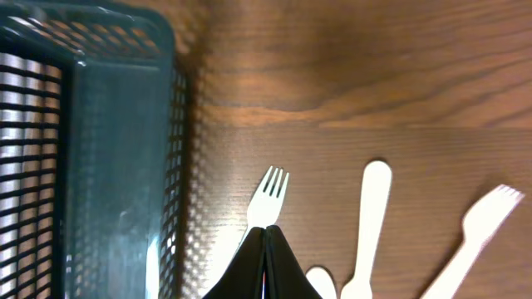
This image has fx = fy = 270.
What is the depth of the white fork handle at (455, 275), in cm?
24.4
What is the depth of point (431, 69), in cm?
22.9
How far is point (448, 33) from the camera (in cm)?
22.7
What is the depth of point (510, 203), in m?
0.235
